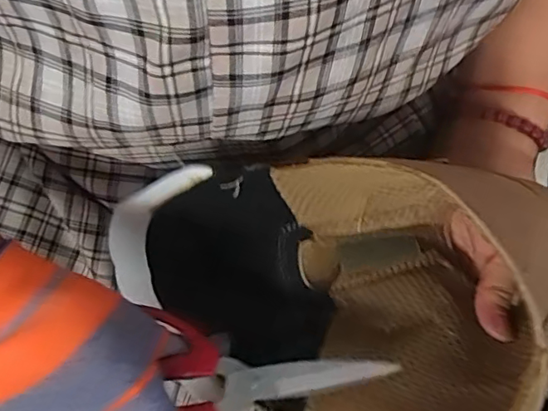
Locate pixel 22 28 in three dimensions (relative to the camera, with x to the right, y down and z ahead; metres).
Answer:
(-0.108, -0.076, 0.216)

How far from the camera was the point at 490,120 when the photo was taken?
0.32 metres

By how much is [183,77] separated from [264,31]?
0.04m

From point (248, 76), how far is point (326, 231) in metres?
0.14

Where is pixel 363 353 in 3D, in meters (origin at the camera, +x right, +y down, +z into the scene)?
(0.051, 0.084, 0.313)

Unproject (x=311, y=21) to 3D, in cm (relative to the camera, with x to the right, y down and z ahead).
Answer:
(1.4, -6.7, 18.5)

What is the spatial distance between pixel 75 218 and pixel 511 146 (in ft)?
0.94

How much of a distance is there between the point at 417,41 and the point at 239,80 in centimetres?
8.8

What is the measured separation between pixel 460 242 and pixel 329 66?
0.623 feet

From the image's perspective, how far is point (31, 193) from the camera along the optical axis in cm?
36.7

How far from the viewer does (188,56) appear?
0.19 metres

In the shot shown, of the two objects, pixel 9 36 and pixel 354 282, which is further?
pixel 354 282

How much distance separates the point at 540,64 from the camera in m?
0.32

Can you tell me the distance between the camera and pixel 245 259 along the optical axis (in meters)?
0.34

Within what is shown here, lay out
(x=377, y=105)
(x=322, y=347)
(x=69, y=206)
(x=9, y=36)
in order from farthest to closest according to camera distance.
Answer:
(x=69, y=206) > (x=322, y=347) > (x=377, y=105) > (x=9, y=36)

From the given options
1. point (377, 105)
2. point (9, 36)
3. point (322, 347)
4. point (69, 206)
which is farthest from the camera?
point (69, 206)

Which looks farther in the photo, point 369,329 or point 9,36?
point 369,329

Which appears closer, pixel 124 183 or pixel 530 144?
pixel 530 144

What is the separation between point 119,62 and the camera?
207 mm

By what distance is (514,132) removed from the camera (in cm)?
31.9

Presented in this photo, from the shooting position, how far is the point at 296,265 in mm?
332

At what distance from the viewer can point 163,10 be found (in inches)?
6.88

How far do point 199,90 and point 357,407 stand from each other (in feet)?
0.62
